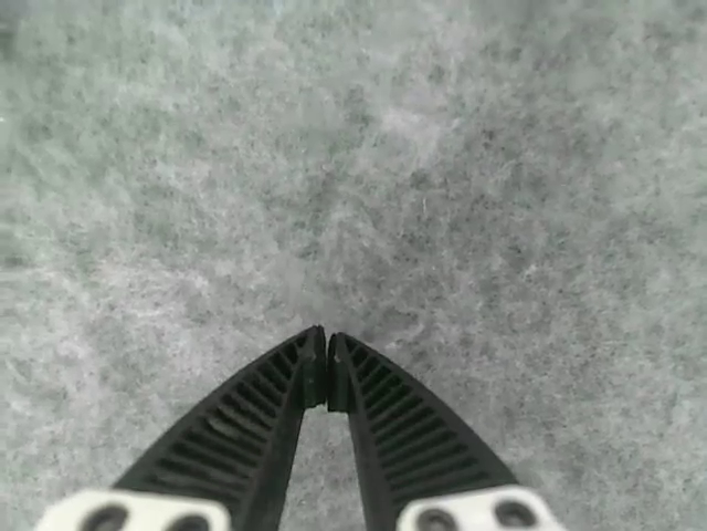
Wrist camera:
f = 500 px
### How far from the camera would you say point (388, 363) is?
roughly 11.3 cm

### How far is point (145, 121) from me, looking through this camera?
roughly 12.9 cm

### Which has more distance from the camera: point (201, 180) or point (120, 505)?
point (201, 180)

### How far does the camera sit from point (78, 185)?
roughly 12.9 cm

